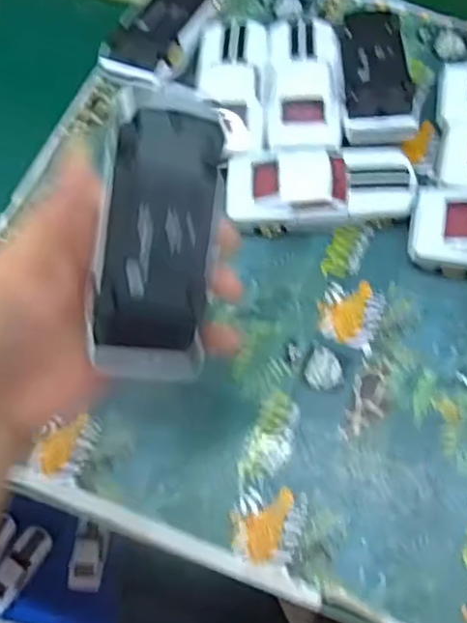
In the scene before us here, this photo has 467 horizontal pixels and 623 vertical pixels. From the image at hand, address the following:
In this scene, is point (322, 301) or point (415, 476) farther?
point (322, 301)

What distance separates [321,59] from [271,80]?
4.3cm

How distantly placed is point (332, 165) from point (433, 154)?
87 mm

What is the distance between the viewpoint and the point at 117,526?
40.1 centimetres

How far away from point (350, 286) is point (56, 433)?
21.3 centimetres

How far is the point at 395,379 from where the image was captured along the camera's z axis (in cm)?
40.3

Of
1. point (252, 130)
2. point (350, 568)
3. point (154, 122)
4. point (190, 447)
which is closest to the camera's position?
point (154, 122)

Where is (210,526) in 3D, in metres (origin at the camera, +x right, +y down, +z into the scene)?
(-0.013, 0.128, 0.390)

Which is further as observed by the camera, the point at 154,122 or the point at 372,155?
the point at 372,155

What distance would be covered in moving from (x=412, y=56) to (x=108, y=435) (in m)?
0.369

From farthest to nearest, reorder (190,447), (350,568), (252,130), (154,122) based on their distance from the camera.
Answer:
1. (252,130)
2. (190,447)
3. (350,568)
4. (154,122)

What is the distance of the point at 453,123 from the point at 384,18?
11.5 centimetres

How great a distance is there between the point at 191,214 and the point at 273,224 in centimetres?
14.2

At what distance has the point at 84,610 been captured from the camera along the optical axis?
1.082 m

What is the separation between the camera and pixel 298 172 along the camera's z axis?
433 mm

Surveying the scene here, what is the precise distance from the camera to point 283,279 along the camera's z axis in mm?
444

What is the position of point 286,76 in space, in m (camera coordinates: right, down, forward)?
(0.040, -0.176, 0.478)

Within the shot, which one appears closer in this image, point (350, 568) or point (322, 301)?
point (350, 568)

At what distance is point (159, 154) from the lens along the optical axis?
11.70 inches

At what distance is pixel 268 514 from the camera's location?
385mm

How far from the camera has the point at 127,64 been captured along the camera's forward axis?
1.608 ft

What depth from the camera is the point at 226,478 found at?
15.70 inches

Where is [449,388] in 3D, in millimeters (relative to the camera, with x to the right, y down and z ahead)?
(137, 49, 395)
